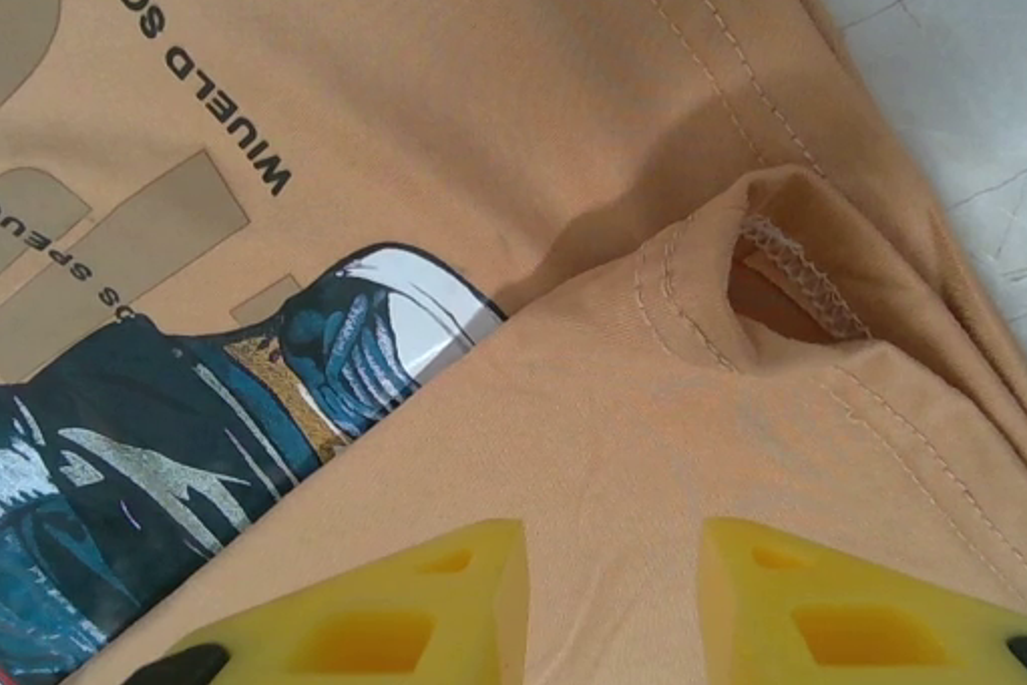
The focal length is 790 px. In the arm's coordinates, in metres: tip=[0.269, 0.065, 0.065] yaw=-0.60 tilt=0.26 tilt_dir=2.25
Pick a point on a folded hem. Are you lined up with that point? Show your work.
Folded hem: pixel (768, 280)
Where the gripper would land: (683, 346)
Offset right in the picture ≈ 0.014 m
Offset up in the picture ≈ 0.015 m
Picture right, in the arm's axes = (cos(yaw), sin(yaw)) = (cos(-0.60), sin(-0.60)) = (0.825, -0.565)
Picture up, in the arm's axes = (-sin(yaw), cos(yaw)) = (0.565, 0.825)
Move = offset right × picture right + offset up × picture up = 0.014 × (0.825, -0.565) + 0.015 × (0.565, 0.825) = (0.020, 0.004) m
Target = tip + move = (0.269, 0.065) + (0.020, 0.004) = (0.289, 0.069) m
Length of the move = √(0.020² + 0.004²) = 0.02040 m
Lined up (within 0.02 m)? 0.02040 ≥ 0.02, so no
